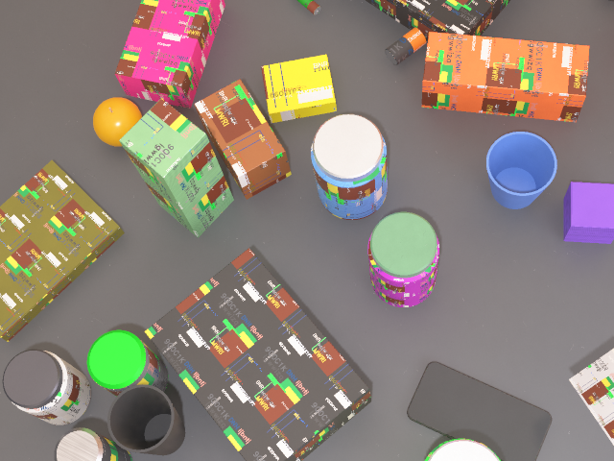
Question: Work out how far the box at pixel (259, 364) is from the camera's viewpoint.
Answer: 111.2 cm

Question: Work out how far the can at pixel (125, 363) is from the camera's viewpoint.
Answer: 108.7 cm

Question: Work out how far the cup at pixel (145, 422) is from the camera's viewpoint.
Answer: 117.4 cm

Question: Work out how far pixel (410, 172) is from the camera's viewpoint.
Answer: 126.5 cm

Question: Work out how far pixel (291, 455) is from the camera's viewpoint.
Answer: 108.0 cm

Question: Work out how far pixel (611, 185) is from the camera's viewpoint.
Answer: 117.6 cm

